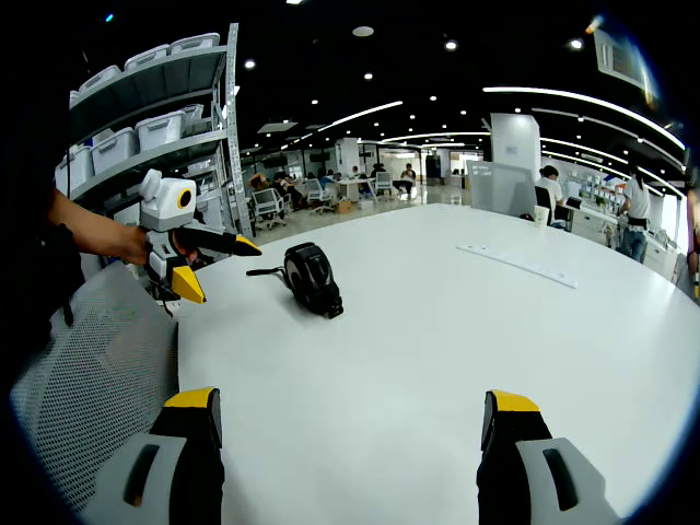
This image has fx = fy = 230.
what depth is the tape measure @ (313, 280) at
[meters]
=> Close to 0.297 meters.
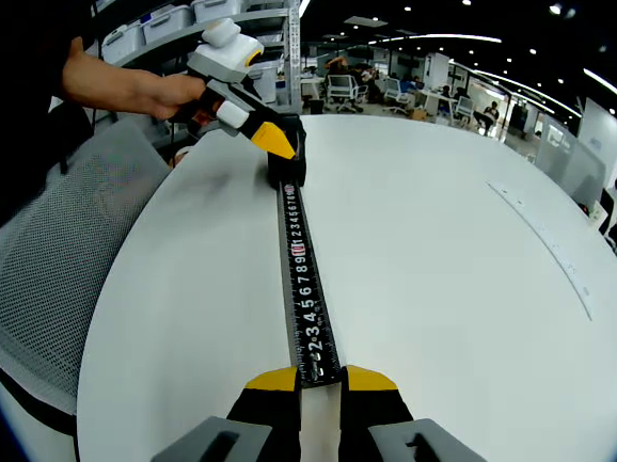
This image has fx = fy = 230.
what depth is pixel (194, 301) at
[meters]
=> Close to 0.155 meters.
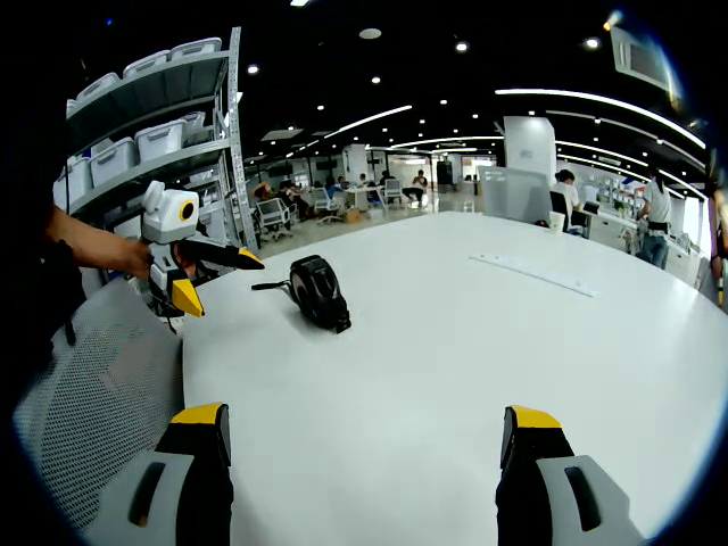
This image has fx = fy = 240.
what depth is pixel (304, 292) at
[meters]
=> Close to 0.327 meters.
